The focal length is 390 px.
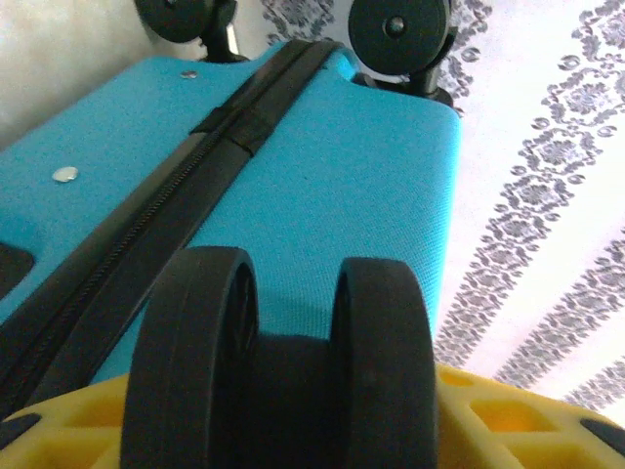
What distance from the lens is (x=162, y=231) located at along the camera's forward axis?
13.2cm

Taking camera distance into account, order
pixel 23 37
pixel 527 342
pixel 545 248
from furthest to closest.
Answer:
pixel 527 342 → pixel 545 248 → pixel 23 37

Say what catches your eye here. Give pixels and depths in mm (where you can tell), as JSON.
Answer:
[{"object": "wheel", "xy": [395, 26]}, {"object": "wallpaper", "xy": [547, 194], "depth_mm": 423}]

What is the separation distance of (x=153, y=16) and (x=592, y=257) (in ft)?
1.752

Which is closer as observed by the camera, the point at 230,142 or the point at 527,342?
the point at 230,142

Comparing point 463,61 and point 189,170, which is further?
point 463,61

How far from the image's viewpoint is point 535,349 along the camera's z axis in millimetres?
664

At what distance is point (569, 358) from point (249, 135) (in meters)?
0.724

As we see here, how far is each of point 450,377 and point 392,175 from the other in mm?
95

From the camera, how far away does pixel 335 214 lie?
0.143 meters

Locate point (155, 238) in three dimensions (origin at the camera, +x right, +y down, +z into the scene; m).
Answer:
(-0.051, 0.000, 0.130)

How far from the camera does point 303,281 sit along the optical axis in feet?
0.396

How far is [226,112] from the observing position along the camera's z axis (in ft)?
0.585

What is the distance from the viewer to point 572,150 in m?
0.375

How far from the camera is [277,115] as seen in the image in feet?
0.603

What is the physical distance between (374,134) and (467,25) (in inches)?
8.71

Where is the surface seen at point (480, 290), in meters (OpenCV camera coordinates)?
(0.271, 0.082, 0.592)

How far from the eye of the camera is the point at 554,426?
6.2 centimetres
